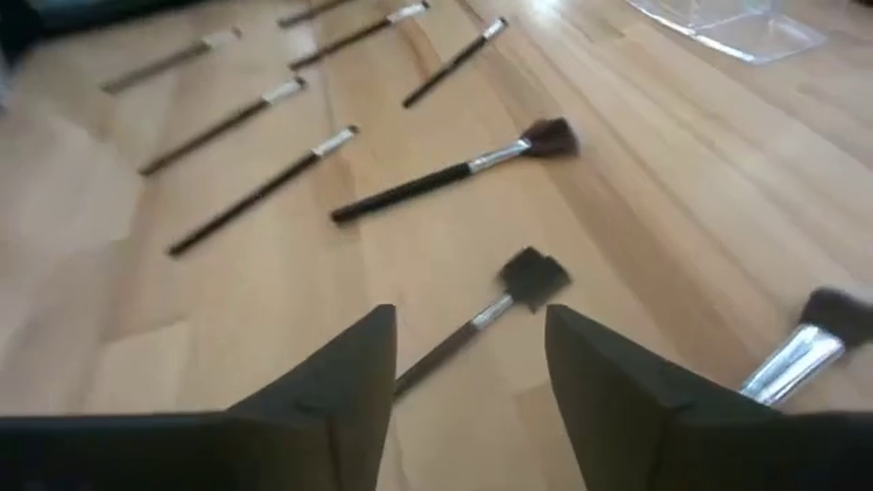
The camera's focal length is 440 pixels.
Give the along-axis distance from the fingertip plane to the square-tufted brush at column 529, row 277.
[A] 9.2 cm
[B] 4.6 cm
A

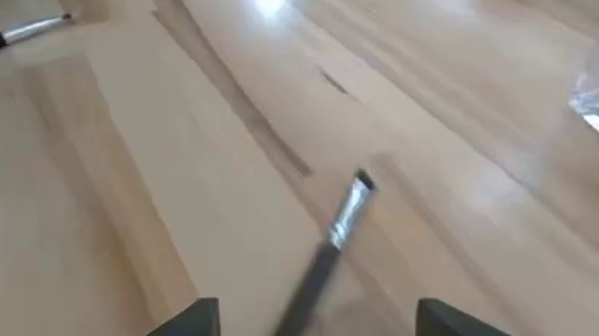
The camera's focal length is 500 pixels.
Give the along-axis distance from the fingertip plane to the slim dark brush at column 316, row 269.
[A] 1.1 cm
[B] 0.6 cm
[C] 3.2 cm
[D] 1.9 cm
C

